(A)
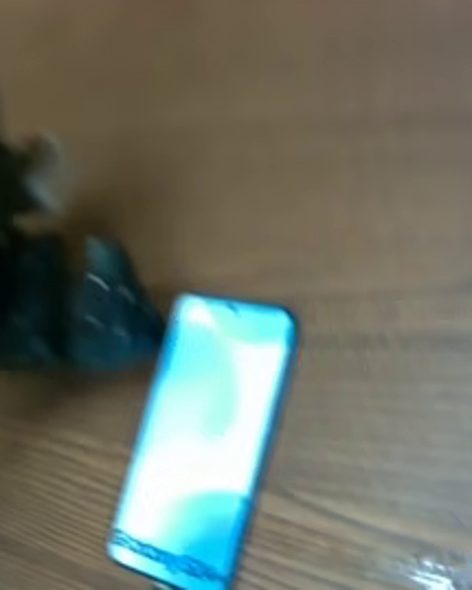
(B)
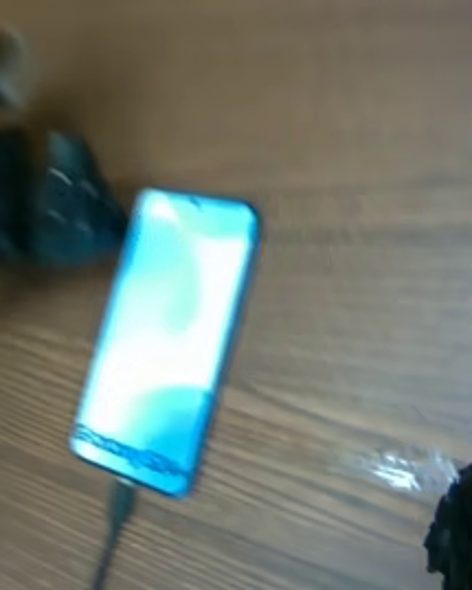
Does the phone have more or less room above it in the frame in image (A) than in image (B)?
more
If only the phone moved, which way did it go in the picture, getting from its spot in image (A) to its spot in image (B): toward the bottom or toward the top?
toward the top
